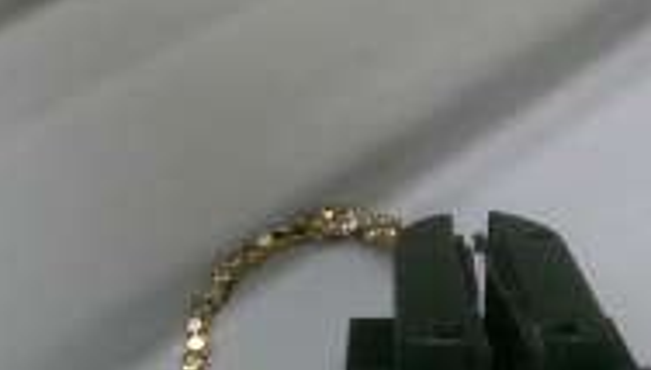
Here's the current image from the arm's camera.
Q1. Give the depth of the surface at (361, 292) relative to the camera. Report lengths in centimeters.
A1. 11.9 centimetres

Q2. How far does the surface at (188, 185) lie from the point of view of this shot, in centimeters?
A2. 12.9 centimetres

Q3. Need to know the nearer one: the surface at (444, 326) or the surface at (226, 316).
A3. the surface at (444, 326)

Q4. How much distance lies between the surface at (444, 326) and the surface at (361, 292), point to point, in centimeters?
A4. 4.1 centimetres

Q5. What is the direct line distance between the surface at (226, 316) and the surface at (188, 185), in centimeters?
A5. 2.4 centimetres

